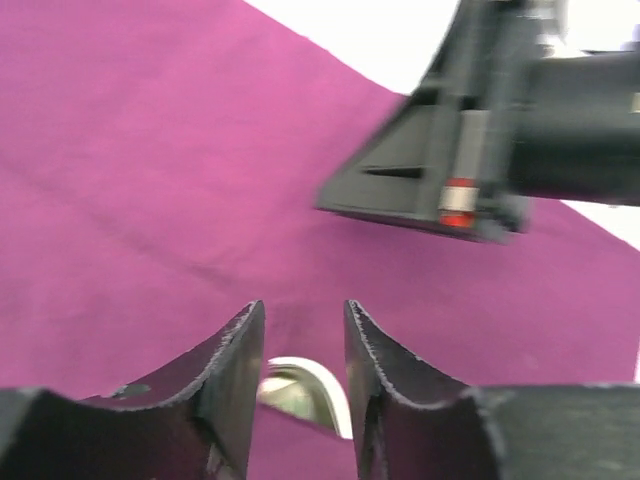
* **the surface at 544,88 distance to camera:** 14.4 cm
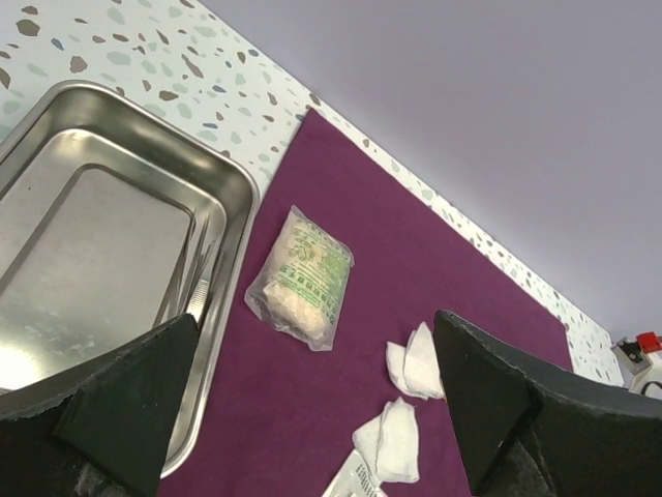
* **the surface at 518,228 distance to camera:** 69.5 cm
